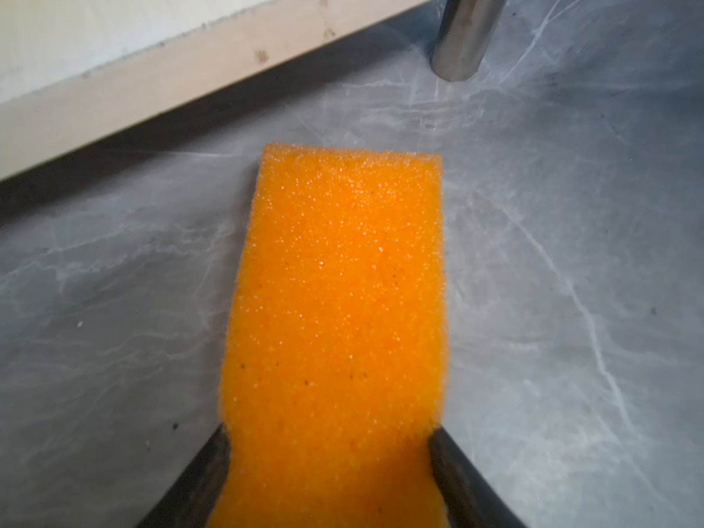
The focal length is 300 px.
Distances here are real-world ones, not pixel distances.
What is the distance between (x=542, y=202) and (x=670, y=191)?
0.177 ft

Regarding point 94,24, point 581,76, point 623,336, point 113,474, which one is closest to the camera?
point 94,24

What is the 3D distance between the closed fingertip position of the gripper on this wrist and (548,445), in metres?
0.072

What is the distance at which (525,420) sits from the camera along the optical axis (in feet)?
0.342

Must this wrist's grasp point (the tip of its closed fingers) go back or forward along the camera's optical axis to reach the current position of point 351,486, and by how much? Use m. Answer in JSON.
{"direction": "back", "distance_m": 0.018}

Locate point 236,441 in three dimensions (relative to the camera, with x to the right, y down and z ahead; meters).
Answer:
(-0.031, 0.044, 0.077)

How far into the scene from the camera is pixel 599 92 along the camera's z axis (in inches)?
6.09

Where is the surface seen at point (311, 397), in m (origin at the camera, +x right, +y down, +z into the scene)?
(-0.012, 0.035, 0.083)

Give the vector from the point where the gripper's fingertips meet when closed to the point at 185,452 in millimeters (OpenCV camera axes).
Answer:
(-48, 10, 1)

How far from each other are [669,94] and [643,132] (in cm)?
2.9

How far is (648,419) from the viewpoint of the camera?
10.6 cm

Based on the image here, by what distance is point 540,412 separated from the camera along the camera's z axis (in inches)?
4.14

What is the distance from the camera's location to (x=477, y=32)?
136 mm

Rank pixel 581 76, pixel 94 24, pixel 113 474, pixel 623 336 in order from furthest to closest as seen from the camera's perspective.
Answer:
pixel 581 76 → pixel 623 336 → pixel 113 474 → pixel 94 24

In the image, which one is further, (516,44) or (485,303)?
(516,44)

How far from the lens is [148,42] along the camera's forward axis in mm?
68

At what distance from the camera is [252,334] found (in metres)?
0.088

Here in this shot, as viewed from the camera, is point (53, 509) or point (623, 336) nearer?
point (53, 509)

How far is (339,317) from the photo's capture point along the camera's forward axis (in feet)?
0.300

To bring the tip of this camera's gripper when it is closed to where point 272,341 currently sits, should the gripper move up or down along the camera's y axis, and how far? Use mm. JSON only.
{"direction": "up", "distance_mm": 28}

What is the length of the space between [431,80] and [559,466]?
6.31 inches

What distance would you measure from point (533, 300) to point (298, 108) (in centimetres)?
13.2

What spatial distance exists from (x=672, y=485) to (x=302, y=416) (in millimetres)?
116

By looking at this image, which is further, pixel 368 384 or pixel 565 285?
pixel 565 285

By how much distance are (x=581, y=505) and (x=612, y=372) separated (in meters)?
0.042

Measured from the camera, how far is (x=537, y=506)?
3.80 inches

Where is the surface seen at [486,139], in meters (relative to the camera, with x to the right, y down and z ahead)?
(0.062, -0.055, 0.143)
